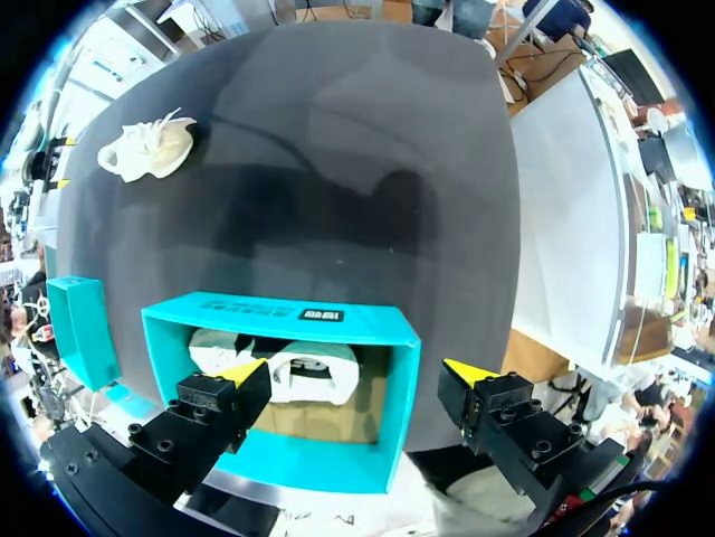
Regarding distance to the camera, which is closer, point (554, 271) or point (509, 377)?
point (509, 377)

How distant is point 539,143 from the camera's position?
685 millimetres

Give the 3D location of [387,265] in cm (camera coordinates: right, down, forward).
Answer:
(4.8, -1.2, 36.3)

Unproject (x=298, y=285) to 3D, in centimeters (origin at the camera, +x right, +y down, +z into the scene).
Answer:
(-9.0, 1.9, 36.5)

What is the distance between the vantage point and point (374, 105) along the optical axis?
334 mm

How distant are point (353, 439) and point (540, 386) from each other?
1.593 m

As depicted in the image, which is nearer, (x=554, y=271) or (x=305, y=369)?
(x=305, y=369)

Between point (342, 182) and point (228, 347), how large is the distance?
0.989 ft

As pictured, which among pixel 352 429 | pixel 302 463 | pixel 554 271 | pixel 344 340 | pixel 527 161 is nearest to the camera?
pixel 344 340

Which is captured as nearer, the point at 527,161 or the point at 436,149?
the point at 436,149

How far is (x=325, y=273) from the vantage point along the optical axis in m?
0.364

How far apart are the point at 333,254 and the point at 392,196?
0.129 meters

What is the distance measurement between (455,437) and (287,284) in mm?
484

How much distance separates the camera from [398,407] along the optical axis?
0.911 feet

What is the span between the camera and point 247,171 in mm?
346

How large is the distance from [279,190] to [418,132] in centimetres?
25.1

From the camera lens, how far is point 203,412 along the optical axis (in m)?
0.056

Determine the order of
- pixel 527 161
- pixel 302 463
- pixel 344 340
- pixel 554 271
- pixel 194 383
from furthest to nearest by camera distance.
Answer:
pixel 527 161 → pixel 554 271 → pixel 302 463 → pixel 344 340 → pixel 194 383

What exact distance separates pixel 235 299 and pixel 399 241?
27.6 centimetres

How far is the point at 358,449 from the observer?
377mm

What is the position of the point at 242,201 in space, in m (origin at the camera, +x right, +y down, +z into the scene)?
(-0.189, -0.120, 0.351)

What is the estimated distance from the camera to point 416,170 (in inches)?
13.66

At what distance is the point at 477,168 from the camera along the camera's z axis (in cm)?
34.5
